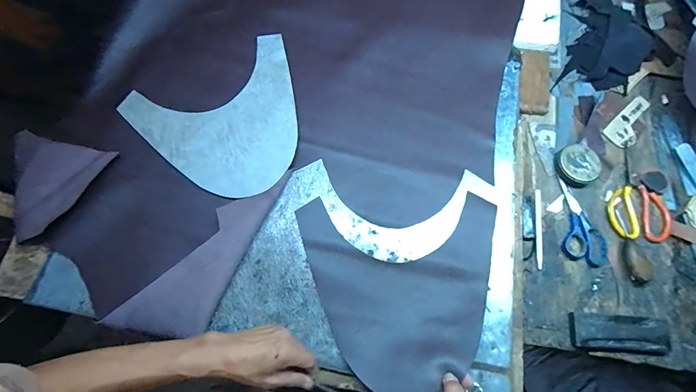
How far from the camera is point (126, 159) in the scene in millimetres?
624

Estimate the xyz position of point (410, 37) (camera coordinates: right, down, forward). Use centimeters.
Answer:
(12.8, -32.3, 70.1)

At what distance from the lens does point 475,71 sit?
2.259ft

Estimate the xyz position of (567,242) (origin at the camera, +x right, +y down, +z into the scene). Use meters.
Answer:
(0.383, 0.081, 0.599)

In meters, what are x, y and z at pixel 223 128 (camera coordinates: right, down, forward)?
(-0.232, -0.126, 0.642)

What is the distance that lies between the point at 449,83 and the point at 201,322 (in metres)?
0.618

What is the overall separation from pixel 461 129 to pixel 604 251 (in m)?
0.323

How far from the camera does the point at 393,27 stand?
706mm

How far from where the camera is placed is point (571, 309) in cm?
56.6

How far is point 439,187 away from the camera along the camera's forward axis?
0.617m

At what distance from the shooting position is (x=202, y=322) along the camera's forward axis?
0.536 m

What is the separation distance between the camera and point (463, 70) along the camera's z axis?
2.263ft

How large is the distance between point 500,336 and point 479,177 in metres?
0.265

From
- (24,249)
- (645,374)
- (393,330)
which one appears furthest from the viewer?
(645,374)

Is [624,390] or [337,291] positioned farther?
[624,390]

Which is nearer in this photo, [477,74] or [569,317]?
[569,317]

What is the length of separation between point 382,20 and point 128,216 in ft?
2.008

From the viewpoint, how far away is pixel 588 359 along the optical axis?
1100 mm

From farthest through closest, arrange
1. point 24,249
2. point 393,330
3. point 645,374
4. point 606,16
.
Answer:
point 645,374, point 606,16, point 24,249, point 393,330

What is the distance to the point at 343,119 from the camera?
0.652 metres

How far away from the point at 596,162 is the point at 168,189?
0.773 metres

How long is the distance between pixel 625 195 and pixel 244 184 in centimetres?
68.8

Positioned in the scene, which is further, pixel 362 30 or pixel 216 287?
pixel 362 30
